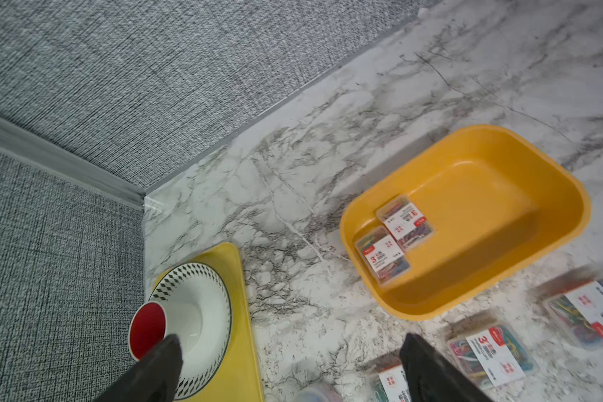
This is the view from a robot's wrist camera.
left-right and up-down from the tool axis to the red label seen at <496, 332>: 23.4 cm to the right; 14.7 cm down.
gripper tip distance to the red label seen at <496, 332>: 30.0 cm.
